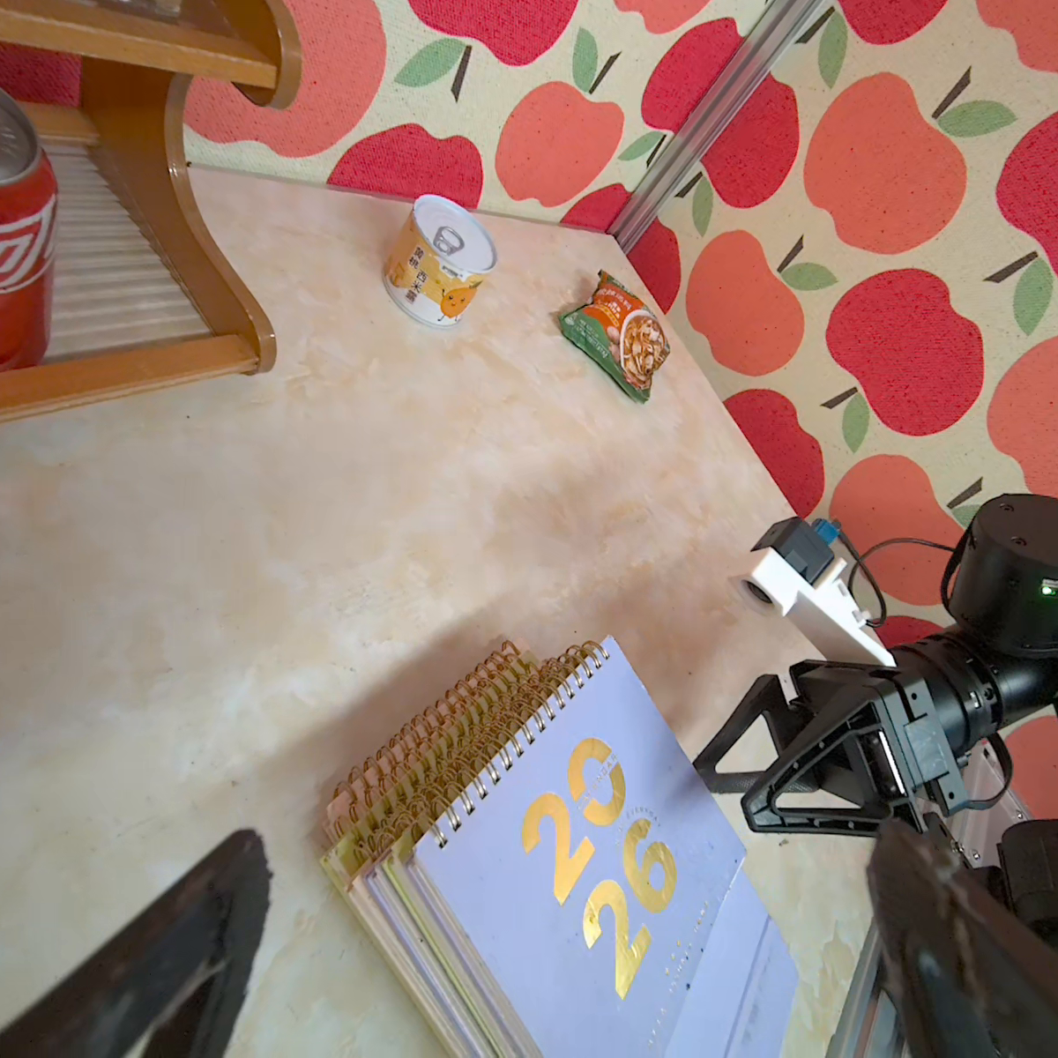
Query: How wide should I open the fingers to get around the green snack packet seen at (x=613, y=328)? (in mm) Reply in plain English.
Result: Somewhere near 103 millimetres.
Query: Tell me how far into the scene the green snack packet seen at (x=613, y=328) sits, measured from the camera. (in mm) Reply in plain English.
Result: Looks like 619 millimetres.
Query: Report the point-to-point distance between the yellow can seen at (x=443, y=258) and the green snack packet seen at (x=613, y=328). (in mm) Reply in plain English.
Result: ~224 millimetres
